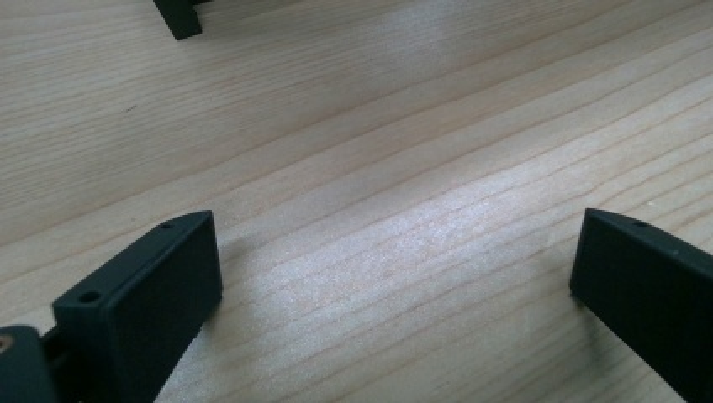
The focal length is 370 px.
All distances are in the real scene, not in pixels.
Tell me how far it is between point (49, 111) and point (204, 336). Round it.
Looks like 4 inches.
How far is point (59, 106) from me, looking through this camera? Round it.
Roughly 5 inches.
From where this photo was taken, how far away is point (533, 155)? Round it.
Looks like 4 inches.
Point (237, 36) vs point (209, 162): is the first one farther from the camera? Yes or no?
yes
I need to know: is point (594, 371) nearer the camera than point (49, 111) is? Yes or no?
yes
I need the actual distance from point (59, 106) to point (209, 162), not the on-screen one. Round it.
Around 2 inches.
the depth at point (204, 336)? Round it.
The depth is 4 inches.
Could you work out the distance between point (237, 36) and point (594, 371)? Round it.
approx 6 inches
